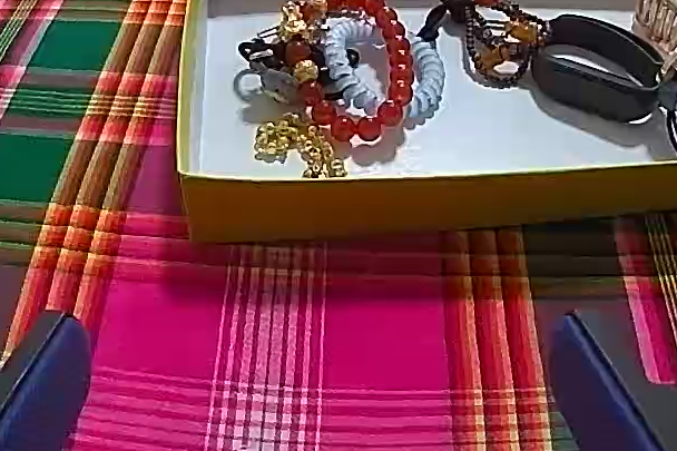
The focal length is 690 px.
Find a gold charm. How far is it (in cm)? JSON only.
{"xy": [291, 131], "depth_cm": 26.3}
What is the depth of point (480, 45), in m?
0.302
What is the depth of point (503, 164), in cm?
25.9
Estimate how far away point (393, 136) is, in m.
0.268
